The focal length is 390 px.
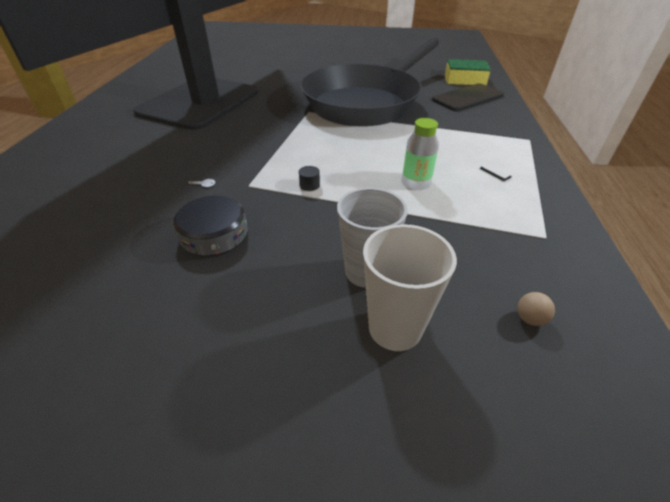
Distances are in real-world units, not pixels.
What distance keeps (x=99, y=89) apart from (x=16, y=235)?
19.95 inches

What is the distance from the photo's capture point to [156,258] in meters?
0.465

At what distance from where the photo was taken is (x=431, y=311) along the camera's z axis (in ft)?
1.099

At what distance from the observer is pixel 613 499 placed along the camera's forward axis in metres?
0.283

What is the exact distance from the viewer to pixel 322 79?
0.829 meters

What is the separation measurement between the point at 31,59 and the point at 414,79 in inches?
25.00

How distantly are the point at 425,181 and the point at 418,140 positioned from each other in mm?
65

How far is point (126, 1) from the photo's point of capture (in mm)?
600

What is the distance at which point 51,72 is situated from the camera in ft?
6.577

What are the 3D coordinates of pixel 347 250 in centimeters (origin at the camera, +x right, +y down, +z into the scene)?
(1.4, 0.0, 40.2)

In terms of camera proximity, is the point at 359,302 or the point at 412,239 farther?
the point at 359,302

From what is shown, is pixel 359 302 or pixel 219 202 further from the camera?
pixel 219 202

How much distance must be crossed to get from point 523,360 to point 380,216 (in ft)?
0.658

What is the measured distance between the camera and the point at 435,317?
15.87 inches

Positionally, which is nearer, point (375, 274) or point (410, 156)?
point (375, 274)

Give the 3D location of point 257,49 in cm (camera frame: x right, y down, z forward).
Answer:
(-21.6, -56.2, 107.7)

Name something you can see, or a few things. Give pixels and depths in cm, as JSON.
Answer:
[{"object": "sponge", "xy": [466, 72], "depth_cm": 87.0}, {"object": "phone", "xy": [467, 97], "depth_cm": 81.4}, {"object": "bottle", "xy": [420, 155], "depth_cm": 53.2}, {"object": "can", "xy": [210, 225], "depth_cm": 45.6}]

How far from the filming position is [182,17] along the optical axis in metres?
0.669
